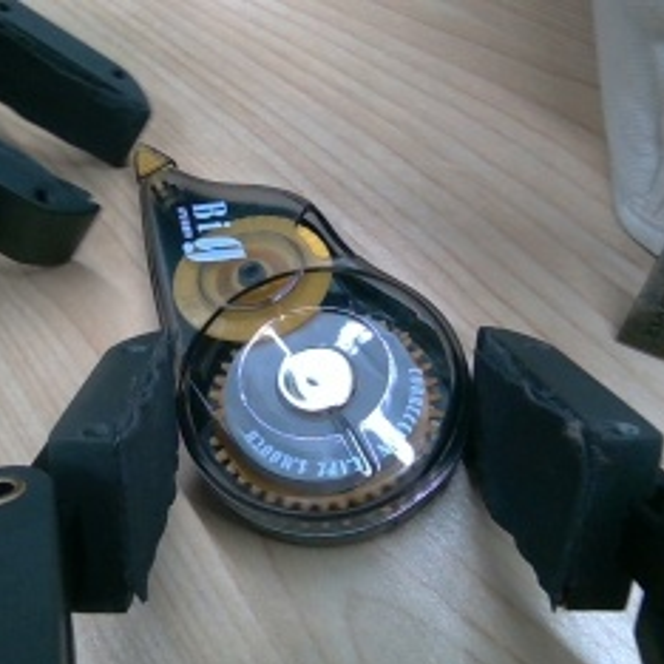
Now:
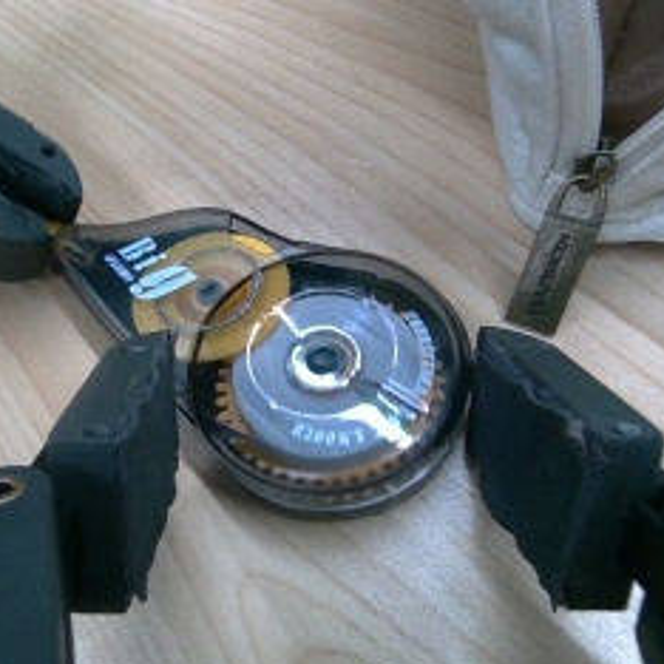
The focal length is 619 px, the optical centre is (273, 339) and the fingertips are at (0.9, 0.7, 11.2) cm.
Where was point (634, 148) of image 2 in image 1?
out of view
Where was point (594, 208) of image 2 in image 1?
out of view
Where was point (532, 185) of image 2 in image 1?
[652, 201]
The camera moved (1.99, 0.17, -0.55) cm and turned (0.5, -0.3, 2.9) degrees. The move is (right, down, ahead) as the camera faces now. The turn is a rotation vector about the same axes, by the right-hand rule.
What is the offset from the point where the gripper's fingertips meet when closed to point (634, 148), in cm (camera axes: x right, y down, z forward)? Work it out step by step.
In image 1: out of view, so can't triangulate
Depth ~ 10.3 cm
Right of the camera = (x - centre x) * depth / focal length = (634 - 273) * 10.3 / 619 = 6.0 cm
Down from the camera = (y - centre y) * depth / focal length = (148 - 339) * 10.3 / 619 = -3.2 cm
Offset = (right, down, depth) - fingertips = (6.0, -3.2, 10.3) - (0.9, 0.7, 11.2) = (5.1, -3.9, -0.9) cm
Between the fingers? no
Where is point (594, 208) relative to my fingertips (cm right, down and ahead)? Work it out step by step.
In image 1: out of view, so can't triangulate
Depth ~ 11.0 cm
Right of the camera = (x - centre x) * depth / focal length = (594 - 273) * 11.0 / 619 = 5.7 cm
Down from the camera = (y - centre y) * depth / focal length = (208 - 339) * 11.0 / 619 = -2.3 cm
Offset = (right, down, depth) - fingertips = (5.7, -2.3, 11.0) - (0.9, 0.7, 11.2) = (4.8, -3.0, -0.2) cm
Between the fingers? no
